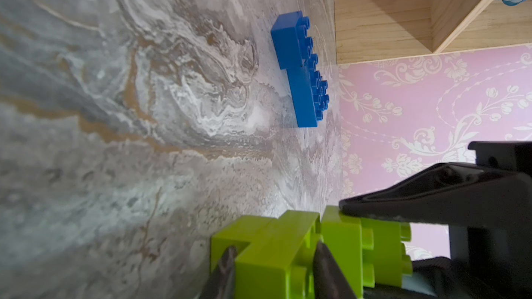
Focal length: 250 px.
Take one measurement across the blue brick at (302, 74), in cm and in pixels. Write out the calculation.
Actual span ≈ 10.1 cm
Opposite edges: (285, 14), (317, 124)
Apparent span = √((317 - 285)² + (124 - 14)²) = 115 px
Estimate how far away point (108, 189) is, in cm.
6.7
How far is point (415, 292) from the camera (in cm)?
12.4
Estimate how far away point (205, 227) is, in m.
0.10
